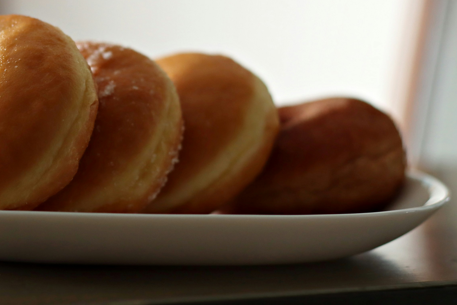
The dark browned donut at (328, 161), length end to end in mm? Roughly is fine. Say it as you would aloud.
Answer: Eighty-six millimetres.
